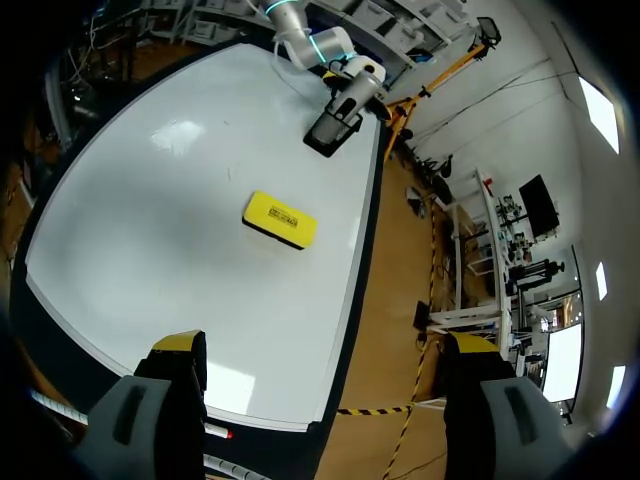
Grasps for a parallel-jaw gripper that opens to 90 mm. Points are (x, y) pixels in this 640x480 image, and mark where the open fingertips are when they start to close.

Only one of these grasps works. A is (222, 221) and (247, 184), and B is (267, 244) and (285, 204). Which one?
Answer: B

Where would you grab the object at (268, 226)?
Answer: [[263, 247], [284, 200]]

